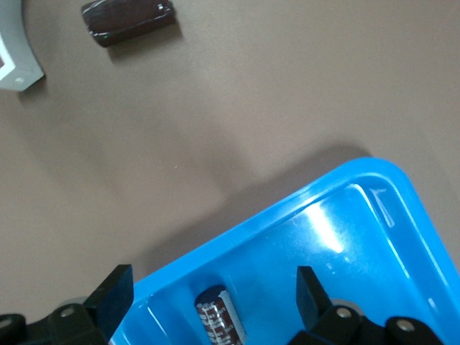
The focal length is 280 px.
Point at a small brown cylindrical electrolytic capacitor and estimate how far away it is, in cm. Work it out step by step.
Pixel: (214, 307)
Edges: (204, 325), (235, 312)
Apparent size = sqrt((235 - 204)^2 + (325 - 312)^2) = 34 px
Actual size: about 2.7 cm
Depth = focal length * actual size / apparent size = 280 * 2.7 / 34 = 22.2 cm
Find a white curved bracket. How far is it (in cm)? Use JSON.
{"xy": [19, 67], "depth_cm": 20.6}
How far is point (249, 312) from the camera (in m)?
0.249
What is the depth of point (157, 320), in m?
0.250
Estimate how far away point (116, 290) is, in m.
0.129
